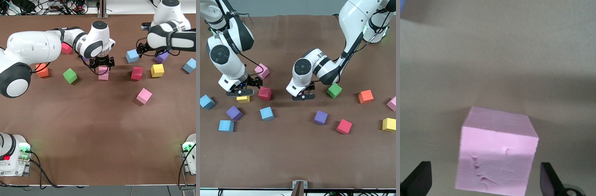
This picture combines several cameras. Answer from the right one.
1. i need the depth for the pink block @ x=496, y=153
Answer in centimeters. Tell me briefly.
Measured from the camera, the pink block @ x=496, y=153 is 15 cm away.
2. In the real world, how wide is the pink block @ x=496, y=153 (centimeters)? Tell me briefly.
A gripper closing on the pink block @ x=496, y=153 needs an opening of about 6 cm.
